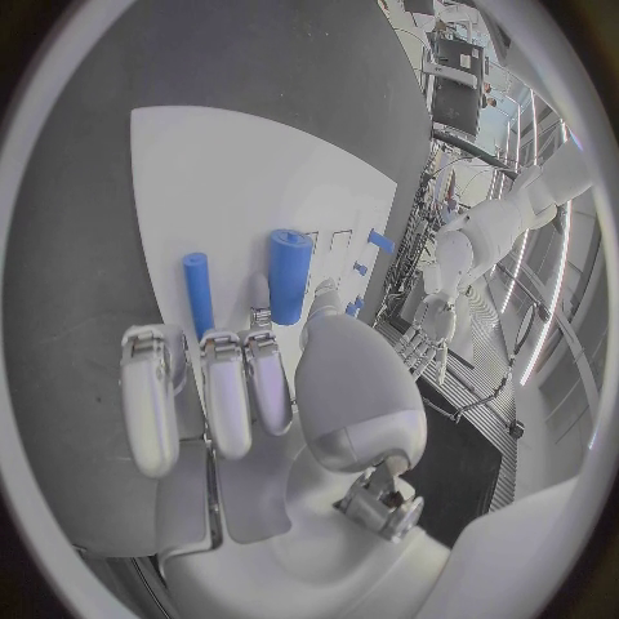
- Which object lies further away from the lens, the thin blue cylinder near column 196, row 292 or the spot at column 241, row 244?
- the spot at column 241, row 244
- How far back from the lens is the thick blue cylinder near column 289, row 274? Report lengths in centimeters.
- 12.0 cm
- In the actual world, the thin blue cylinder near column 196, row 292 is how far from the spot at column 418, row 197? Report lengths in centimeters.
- 69.5 cm
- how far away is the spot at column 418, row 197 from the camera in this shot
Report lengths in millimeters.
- 496 mm
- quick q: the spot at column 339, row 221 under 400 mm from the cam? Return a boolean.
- true
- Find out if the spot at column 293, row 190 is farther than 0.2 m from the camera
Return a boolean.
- false
